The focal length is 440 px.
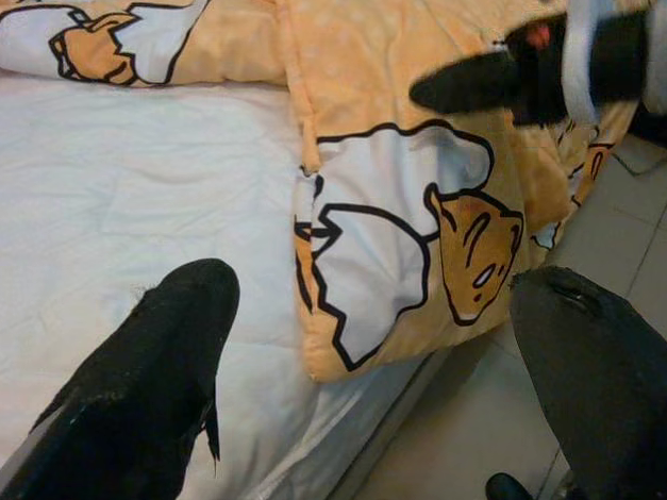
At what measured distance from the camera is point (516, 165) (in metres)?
0.398

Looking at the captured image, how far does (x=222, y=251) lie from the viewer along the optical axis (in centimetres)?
31.8

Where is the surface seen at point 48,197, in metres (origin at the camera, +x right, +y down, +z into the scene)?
(-0.229, -0.042, 0.346)

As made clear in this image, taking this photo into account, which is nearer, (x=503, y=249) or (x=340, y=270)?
(x=340, y=270)

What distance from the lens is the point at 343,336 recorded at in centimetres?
29.1

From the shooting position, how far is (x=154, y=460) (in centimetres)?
6.5

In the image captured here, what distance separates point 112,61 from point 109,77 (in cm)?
1.6

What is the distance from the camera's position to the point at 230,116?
402mm

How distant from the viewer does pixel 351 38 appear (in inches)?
14.14

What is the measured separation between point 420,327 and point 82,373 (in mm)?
298

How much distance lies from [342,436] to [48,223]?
29.6 centimetres

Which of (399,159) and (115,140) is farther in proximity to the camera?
(115,140)

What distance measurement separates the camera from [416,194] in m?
0.322

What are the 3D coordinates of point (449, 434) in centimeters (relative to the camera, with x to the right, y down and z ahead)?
(21.8, 34.9, 80.5)

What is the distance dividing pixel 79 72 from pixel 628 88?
0.472 metres

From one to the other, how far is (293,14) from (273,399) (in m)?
0.319

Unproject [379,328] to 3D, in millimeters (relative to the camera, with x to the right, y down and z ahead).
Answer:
(32, 56, 306)

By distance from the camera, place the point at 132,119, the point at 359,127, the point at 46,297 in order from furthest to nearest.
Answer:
the point at 132,119, the point at 359,127, the point at 46,297

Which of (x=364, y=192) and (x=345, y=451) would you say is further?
(x=345, y=451)

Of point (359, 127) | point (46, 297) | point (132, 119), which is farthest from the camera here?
point (132, 119)

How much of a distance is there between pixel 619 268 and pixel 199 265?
1100mm

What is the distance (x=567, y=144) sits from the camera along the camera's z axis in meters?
0.502

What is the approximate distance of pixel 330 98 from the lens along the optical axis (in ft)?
1.191
